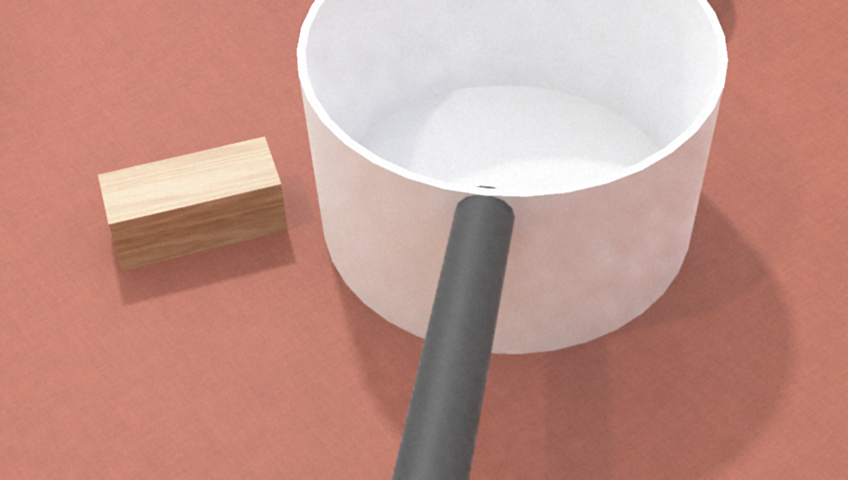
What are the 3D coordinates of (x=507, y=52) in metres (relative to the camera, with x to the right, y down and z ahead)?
(0.040, -0.089, 0.647)

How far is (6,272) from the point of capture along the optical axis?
1.943 ft

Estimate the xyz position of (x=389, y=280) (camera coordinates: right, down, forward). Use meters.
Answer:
(-0.014, 0.016, 0.546)

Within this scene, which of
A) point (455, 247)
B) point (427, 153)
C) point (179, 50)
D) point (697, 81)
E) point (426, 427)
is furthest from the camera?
point (179, 50)

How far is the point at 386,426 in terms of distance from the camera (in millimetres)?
533

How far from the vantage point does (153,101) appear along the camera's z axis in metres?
0.666

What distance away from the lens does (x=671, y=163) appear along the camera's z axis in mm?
502

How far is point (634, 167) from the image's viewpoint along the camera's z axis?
492 mm

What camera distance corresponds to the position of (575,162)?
2.047 feet

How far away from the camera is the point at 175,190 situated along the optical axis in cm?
58.2

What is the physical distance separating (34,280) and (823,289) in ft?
1.109

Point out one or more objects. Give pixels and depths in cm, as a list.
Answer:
- block (193, 203): 57.7 cm

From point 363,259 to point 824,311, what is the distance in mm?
193

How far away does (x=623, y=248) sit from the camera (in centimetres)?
52.2

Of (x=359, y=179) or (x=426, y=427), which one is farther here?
(x=359, y=179)

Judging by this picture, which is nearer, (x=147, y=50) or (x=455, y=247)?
(x=455, y=247)

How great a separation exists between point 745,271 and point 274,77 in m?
0.250

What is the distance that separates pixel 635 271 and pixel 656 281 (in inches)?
0.95
